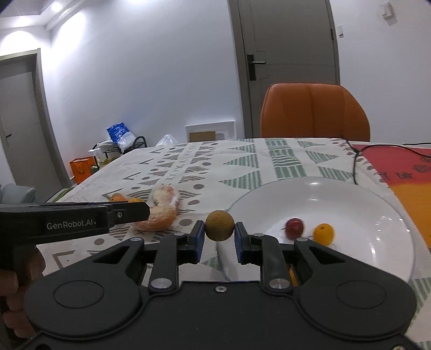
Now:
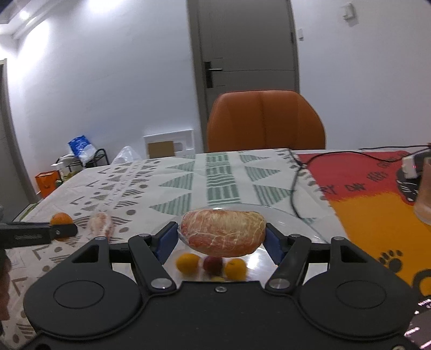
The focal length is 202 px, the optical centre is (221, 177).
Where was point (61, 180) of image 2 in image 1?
[97, 166]
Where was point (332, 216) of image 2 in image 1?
[392, 195]
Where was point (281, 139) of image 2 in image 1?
[329, 131]
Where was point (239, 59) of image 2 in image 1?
[281, 53]
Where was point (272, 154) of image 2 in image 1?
[327, 142]
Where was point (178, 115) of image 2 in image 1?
[220, 106]
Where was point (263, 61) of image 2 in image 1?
[304, 56]
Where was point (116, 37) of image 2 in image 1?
[157, 28]
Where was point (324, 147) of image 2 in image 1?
[369, 140]
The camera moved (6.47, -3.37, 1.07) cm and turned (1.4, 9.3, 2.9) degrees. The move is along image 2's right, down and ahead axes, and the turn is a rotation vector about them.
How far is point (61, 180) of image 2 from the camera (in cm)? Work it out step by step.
In image 1: (97, 166)
Lens distortion: too large to triangulate
Depth ≈ 169.9 cm
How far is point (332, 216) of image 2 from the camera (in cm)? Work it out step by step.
In image 1: (392, 195)
Lens distortion: too large to triangulate
Depth ≈ 25.2 cm
